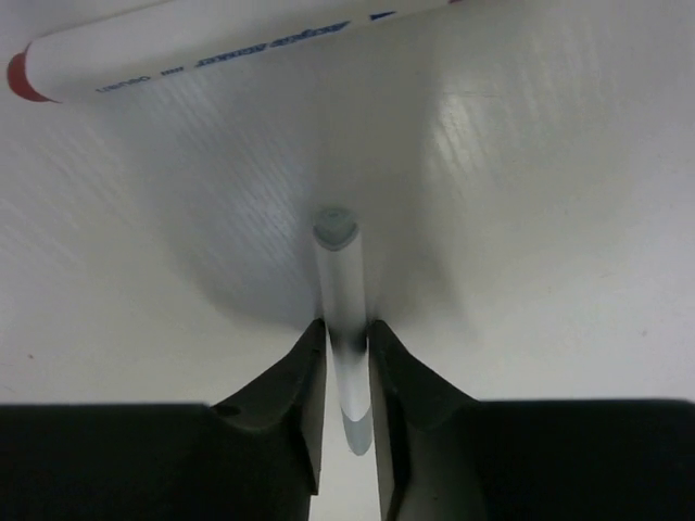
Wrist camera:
**Question:** how far away is the thin grey-tipped pen at (x=339, y=282) from the camera in this shot
Use millimetres. No need to be exact. Tell me briefly.
**Answer:** Maybe 125 mm.

**Question:** How far does the surface at (x=454, y=407) sit from the thin grey-tipped pen at (x=339, y=282), in millimetres? No need to be exact. Tell me briefly.
**Answer:** 58 mm or so.

**Question:** Tell me which of the surface at (x=227, y=101) and the surface at (x=658, y=355) sits nearer to the lens. Tell me briefly.
**Answer:** Should be the surface at (x=227, y=101).

